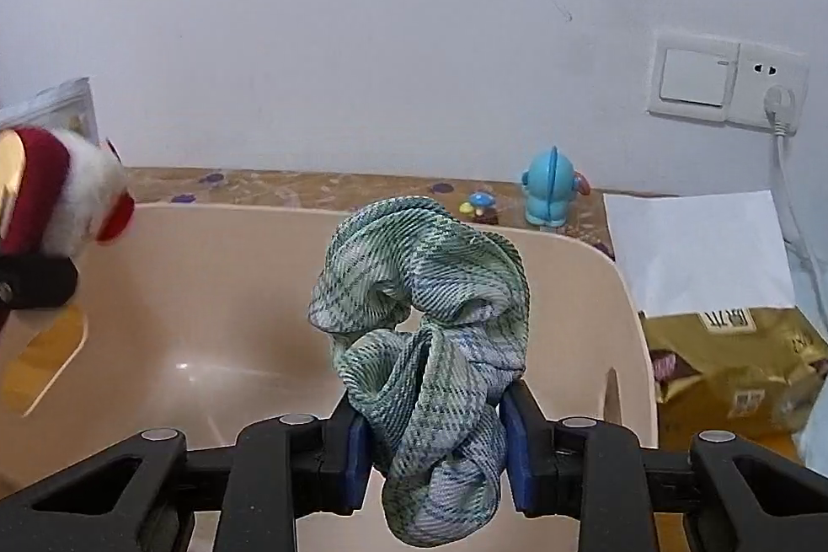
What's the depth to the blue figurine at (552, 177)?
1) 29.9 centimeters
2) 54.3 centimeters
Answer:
2
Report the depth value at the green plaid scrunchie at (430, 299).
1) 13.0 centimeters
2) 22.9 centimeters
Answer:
1
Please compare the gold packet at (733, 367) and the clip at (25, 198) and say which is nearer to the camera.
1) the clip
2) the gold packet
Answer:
1
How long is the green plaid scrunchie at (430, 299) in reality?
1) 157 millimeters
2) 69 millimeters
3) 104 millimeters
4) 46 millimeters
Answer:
2
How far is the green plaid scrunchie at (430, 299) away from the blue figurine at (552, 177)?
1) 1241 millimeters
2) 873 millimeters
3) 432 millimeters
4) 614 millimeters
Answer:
3
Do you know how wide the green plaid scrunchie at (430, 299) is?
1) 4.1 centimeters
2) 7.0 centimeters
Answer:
1
